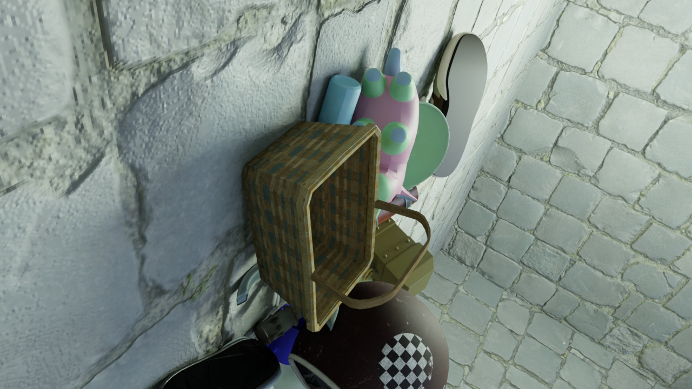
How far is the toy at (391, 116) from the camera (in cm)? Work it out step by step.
Opposite edges: (396, 47), (396, 203)
Physical size ~ 22.0 cm
Size in pixels = 203 - 47 = 156 px
Focal length ~ 500 px
Distance from the camera = focal length * physical size / size in pixels = 500 * 22.0 / 156 = 70.5 cm
